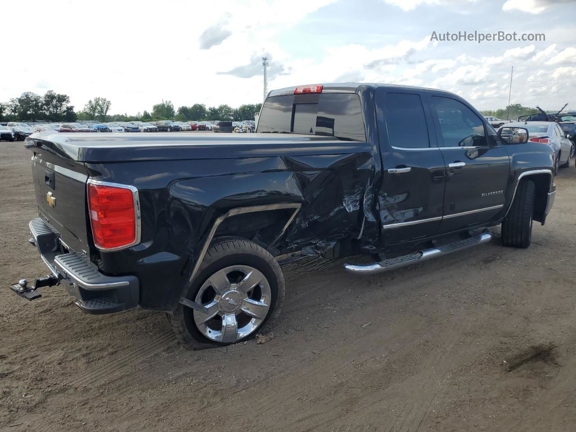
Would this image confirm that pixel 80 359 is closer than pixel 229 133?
Yes

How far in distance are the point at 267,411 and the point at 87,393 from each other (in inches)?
46.3

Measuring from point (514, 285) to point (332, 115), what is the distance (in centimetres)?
263

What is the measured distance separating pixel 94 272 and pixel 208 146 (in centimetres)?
110

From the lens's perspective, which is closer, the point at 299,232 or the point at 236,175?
the point at 236,175

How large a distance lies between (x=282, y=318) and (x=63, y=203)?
1.99 metres

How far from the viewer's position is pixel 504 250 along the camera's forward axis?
230 inches

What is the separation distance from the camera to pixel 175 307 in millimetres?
3031

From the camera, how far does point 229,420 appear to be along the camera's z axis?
8.57 ft

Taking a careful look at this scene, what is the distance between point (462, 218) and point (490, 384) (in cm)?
224

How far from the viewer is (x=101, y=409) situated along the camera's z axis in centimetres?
270

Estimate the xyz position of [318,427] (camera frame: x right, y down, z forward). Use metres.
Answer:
(0.18, 1.22, 2.55)

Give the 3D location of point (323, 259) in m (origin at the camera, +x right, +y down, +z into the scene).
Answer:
(0.43, 0.53, 5.32)

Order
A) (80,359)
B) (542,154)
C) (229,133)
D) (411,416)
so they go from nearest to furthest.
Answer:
(411,416) < (80,359) < (229,133) < (542,154)

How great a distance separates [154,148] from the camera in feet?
8.97

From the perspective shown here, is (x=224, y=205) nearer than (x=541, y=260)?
Yes

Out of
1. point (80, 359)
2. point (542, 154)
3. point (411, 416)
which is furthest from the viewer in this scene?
point (542, 154)

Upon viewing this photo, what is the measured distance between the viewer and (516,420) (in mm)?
2596

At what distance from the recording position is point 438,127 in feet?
14.9

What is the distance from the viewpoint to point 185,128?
6219cm

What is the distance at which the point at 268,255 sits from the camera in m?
3.37

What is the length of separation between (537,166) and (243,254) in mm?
4244

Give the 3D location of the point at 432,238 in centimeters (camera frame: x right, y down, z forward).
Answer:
(154, 24, 470)
